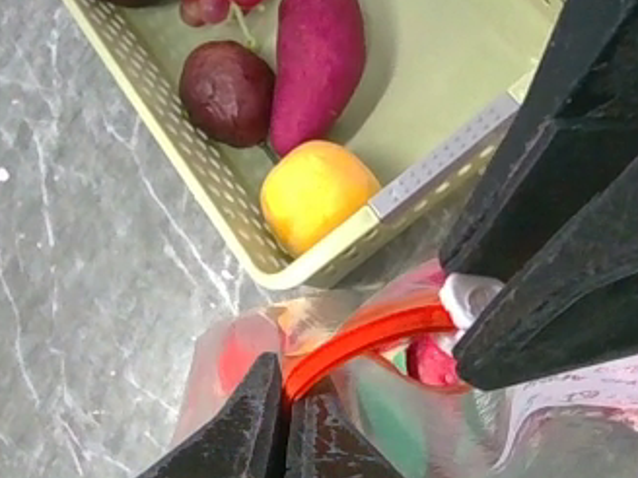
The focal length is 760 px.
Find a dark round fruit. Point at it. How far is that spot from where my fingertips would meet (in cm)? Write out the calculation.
Where the fingertips would meet: at (333, 375), depth ≈ 14.9 cm
Dark round fruit: at (226, 92), depth ≈ 42.1 cm
Ahead = object depth - fingertip depth = 42.1 - 14.9 = 27.2 cm
Right of the fingertips ≈ -5.7 cm
Down from the fingertips ≈ -12.2 cm
Total distance = sqrt(ahead^2 + right^2 + down^2) = sqrt(27.2^2 + (-5.7)^2 + (-12.2)^2) = 30.4 cm
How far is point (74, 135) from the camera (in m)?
0.509
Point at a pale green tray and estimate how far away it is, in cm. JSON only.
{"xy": [106, 32], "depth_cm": 43.2}
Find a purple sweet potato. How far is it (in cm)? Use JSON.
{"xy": [319, 53], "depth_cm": 41.2}
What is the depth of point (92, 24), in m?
0.420
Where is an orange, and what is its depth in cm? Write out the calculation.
Position in the image: (316, 193)
Edge pixels: (268, 226), (356, 156)
Size in pixels = sqrt((356 - 268)^2 + (226 - 156)^2) = 112 px
Real size ≈ 5.9 cm
Distance from the camera = focal length * real size / size in pixels = 760 * 5.9 / 112 = 40.0 cm
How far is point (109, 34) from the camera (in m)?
0.437
